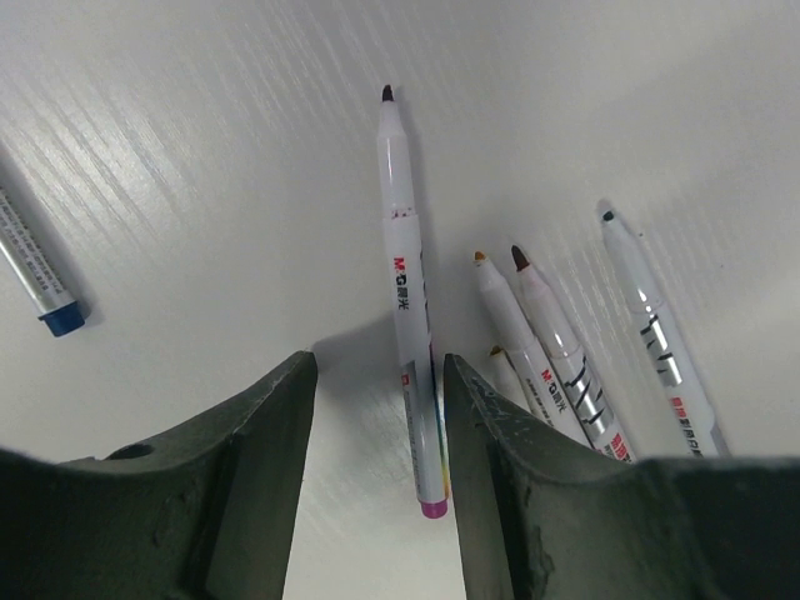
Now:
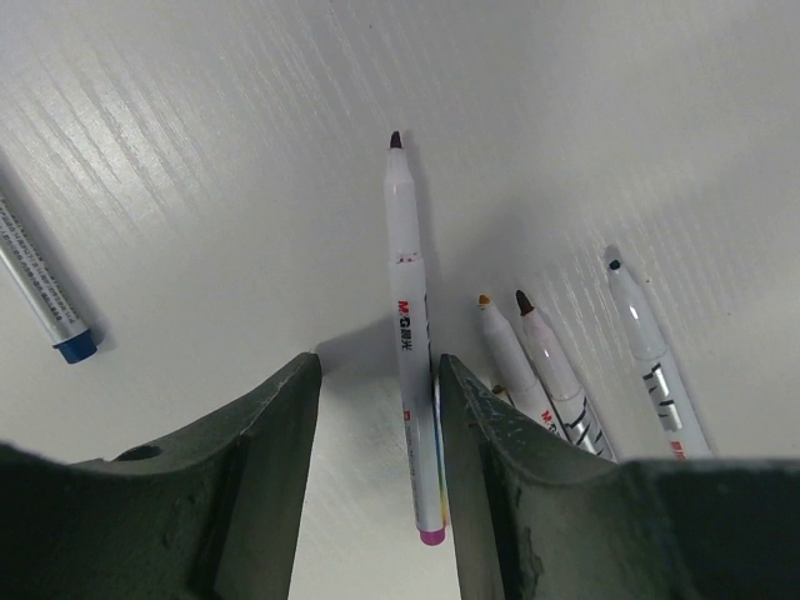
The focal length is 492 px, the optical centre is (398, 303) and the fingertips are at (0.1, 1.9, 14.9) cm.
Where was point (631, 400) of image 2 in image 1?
[630, 358]
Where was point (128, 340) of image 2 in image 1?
[116, 314]
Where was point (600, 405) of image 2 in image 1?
[599, 365]
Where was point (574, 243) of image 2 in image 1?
[567, 198]
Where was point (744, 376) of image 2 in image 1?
[738, 328]
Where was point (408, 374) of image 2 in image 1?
[404, 335]
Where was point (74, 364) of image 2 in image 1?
[60, 337]
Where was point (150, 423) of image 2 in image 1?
[141, 399]
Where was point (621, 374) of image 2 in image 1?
[619, 331]
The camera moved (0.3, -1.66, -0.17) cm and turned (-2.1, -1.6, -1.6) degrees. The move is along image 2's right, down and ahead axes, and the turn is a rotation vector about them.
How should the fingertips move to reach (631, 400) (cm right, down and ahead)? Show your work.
Match in image 1: (630, 358)
Lens distortion: small
Corrected for the turn = (630, 358) rotated by (2.1, 1.6, 1.6) degrees = (645, 347)
Parallax in y = 347 - 400 = -53 px
Pixels from centre = 347 - 303 = 44 px
Depth = (focal length · move down - pixels from centre · move ahead) / parallax = (492 · (-1.66) - 44 · (-0.17)) / (-53) = (-816.72 - (-7.48)) / (-53) = -809.24 / (-53) = 15.3 cm
Right of the camera = (x - centre x) · depth / focal length = (631 - 398) · 15.3 / 492 = 7.2 cm
Down from the camera = (y - centre y) · depth / focal length = (400 - 303) · 15.3 / 492 = 3.0 cm
From the fingertips = (right, down, depth) - fingertips = (7.2, 3.0, 15.3) - (0.1, 1.9, 14.9) = (7.1, 1.1, 0.4) cm
Between the fingers? no
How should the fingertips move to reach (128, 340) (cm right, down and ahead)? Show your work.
Match in image 1: (116, 314)
Lens distortion: small
Corrected for the turn = (116, 314) rotated by (2.1, 1.6, 1.6) degrees = (134, 288)
Parallax in y = 288 - 340 = -52 px
Pixels from centre = 288 - 303 = -15 px
Depth = (focal length · move down - pixels from centre · move ahead) / parallax = (492 · (-1.66) - (-15) · (-0.17)) / (-52) = (-816.72 - 2.55) / (-52) = -819.27 / (-52) = 15.8 cm
Right of the camera = (x - centre x) · depth / focal length = (128 - 398) · 15.8 / 492 = -8.7 cm
Down from the camera = (y - centre y) · depth / focal length = (340 - 303) · 15.8 / 492 = 1.2 cm
From the fingertips = (right, down, depth) - fingertips = (-8.7, 1.2, 15.8) - (0.1, 1.9, 14.9) = (-8.8, -0.7, 0.9) cm
Between the fingers? no
